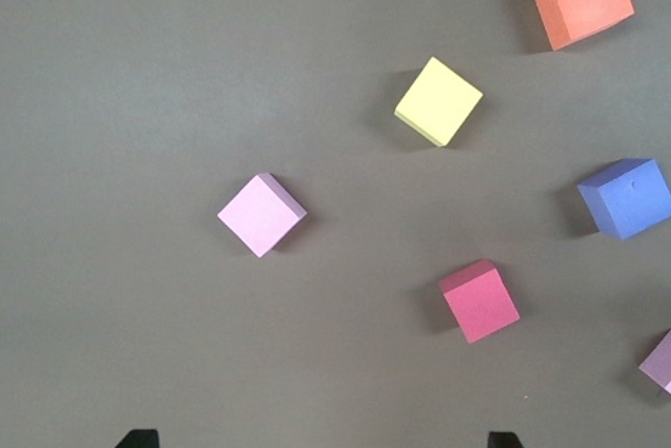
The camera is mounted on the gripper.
- Were the wrist camera rolled upside down about its lens axis, would the yellow block @ (441, 98) show up to the left or right of the pink block @ (262, 212)?
- left
- If the camera image were flipped horizontally, on which side of the orange block @ (584, 0) would the yellow block @ (441, 98) appear, left or right?
- right
- After the orange block @ (584, 0) and the pink block @ (262, 212) trade places, the pink block @ (262, 212) ends up on which side of where it started in the image, left or right?
- right
